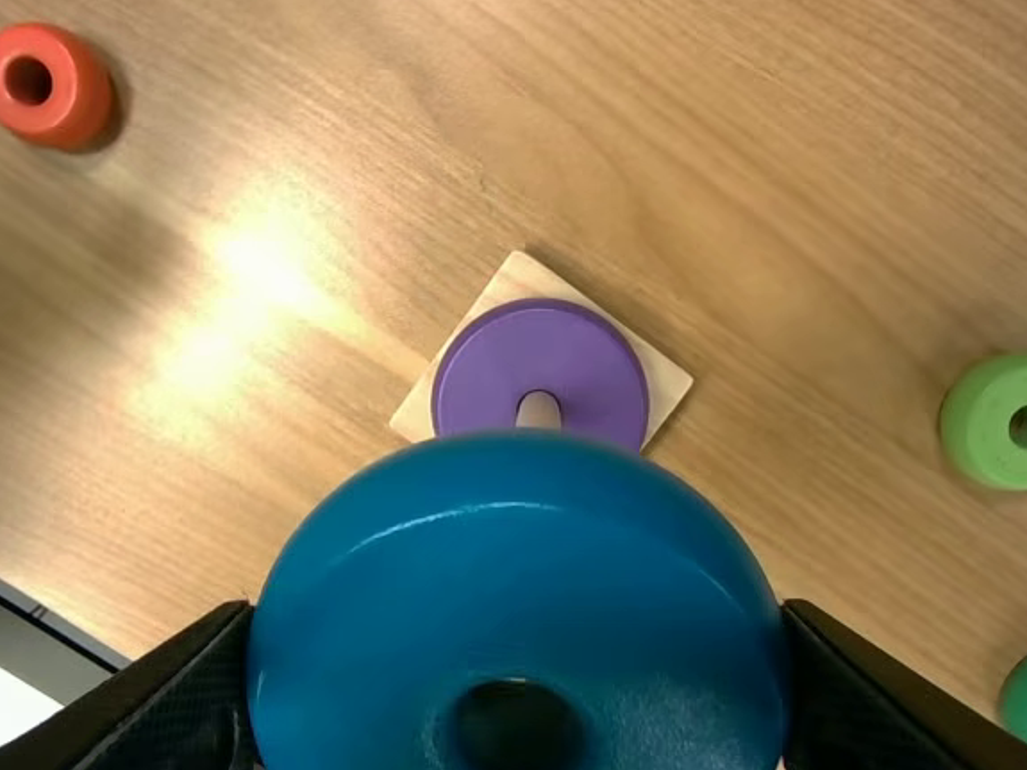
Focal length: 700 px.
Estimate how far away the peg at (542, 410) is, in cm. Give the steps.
Physical span ≈ 1.4 cm
Opposite edges: (517, 409), (560, 411)
Apparent span = sqrt((560 - 517)^2 + (411 - 409)^2) = 43 px
Depth = focal length * physical span / apparent span = 700 * 1.4 / 43 = 22.8 cm
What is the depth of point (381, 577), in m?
0.077
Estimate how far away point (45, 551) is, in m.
0.297
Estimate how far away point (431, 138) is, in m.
0.267
